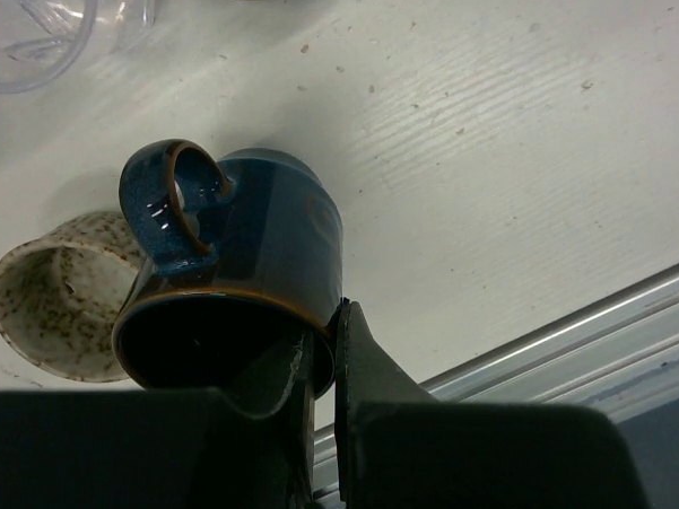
(1) Which lies at a shorter distance from the camera: the navy mug at (255, 245) or the speckled cup at (52, 296)? Use a full sentence.
Solution: Between the navy mug at (255, 245) and the speckled cup at (52, 296), the one that comes first in depth is the navy mug.
(2) please estimate depth for the table at (527, 149)
Use a full sentence.
Solution: The camera is separated from the table at (527, 149) by 7.8 inches.
(3) the point at (308, 323) further than 9 inches from cam
Solution: Nope.
(4) Let me know the depth of the point at (257, 270). Tell me briefly.
Solution: The depth of the point at (257, 270) is 4.5 inches.
(5) How far from the camera would you say the point at (347, 115) is? Use a full sentence.
Solution: Along the camera's viewing axis, the point at (347, 115) is 7.5 inches out.
